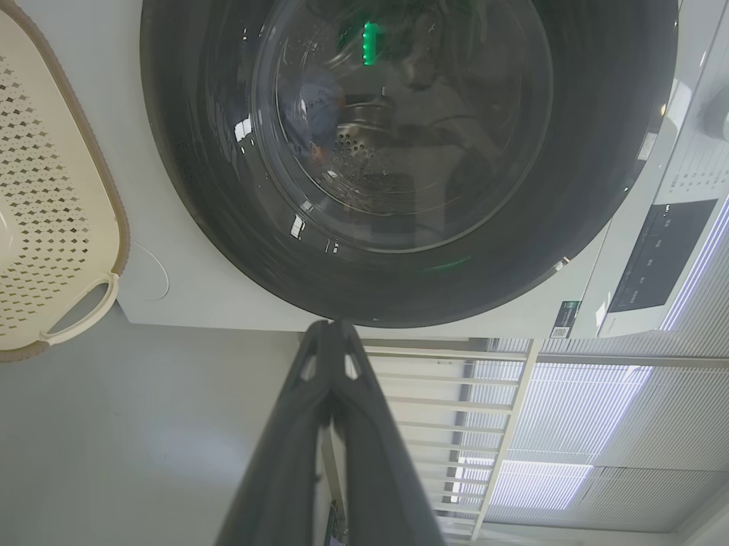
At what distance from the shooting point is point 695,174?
0.381m

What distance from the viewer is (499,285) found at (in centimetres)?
41.9

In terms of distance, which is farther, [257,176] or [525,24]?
[257,176]

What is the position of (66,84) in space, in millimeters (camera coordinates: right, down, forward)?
(-288, -183, 326)

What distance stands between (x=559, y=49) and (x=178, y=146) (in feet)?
1.189

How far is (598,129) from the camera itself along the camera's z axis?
32.5cm

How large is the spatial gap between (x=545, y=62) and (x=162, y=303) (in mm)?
556

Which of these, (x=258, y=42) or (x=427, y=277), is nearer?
(x=258, y=42)

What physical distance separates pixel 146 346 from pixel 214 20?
0.546m

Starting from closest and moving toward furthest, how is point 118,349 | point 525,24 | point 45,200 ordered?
point 525,24 < point 45,200 < point 118,349

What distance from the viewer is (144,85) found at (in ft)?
1.066

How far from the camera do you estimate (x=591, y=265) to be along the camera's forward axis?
44.4 centimetres

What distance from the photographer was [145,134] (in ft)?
1.259

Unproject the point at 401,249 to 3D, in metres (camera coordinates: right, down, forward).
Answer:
(0.043, -0.027, 0.438)

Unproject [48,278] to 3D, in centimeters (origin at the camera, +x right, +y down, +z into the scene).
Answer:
(-35.9, 0.7, 39.0)

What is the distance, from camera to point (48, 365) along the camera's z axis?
43.7 cm

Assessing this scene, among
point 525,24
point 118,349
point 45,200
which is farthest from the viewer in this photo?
point 118,349

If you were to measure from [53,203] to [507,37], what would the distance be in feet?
1.667

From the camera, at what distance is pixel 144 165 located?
1.331ft

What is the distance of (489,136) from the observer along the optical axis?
381mm

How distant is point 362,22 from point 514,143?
189 mm

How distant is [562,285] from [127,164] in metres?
0.536

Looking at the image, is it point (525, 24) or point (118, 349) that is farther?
point (118, 349)
